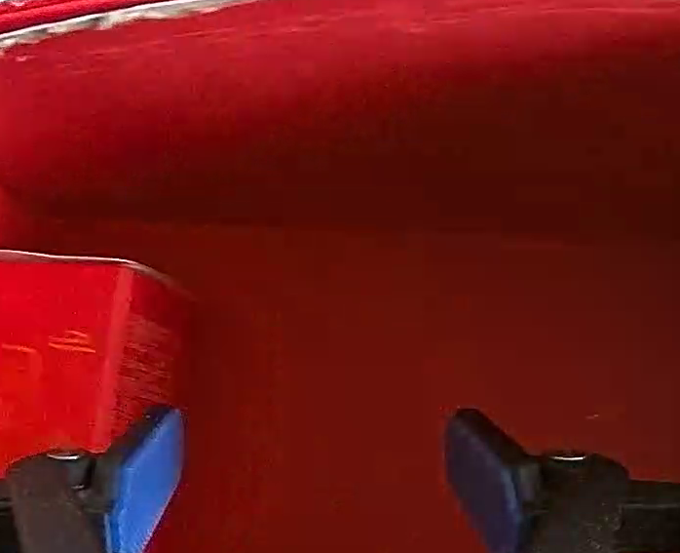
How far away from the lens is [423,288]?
24.7 centimetres

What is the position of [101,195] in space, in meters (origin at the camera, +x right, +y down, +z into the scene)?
(-0.090, -0.030, 0.264)

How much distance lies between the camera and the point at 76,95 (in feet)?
0.61

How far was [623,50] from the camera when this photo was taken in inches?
5.49

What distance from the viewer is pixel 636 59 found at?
14.2cm

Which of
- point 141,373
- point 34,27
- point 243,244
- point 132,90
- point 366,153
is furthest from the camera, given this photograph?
point 243,244

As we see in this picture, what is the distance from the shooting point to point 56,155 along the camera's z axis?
0.23 meters

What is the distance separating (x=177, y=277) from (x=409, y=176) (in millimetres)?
105

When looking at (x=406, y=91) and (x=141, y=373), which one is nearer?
(x=406, y=91)

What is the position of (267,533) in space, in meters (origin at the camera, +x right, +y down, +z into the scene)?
(-0.024, 0.086, 0.232)

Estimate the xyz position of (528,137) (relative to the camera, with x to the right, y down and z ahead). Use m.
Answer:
(0.049, -0.036, 0.181)

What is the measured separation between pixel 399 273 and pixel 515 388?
5.7cm

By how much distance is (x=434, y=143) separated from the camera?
0.630 ft

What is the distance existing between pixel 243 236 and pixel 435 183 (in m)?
0.09

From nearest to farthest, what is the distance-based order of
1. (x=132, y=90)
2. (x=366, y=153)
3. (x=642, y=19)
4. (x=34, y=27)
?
(x=642, y=19) → (x=34, y=27) → (x=132, y=90) → (x=366, y=153)

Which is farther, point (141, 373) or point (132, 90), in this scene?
point (141, 373)

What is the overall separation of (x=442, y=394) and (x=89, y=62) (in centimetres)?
14.8

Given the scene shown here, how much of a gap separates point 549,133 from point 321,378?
0.12 meters

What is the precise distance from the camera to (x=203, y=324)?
0.862ft

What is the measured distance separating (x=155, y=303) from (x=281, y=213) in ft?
0.18

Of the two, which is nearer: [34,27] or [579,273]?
[34,27]

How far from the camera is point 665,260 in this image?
0.23 meters

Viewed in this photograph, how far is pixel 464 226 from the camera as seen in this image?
0.24 m
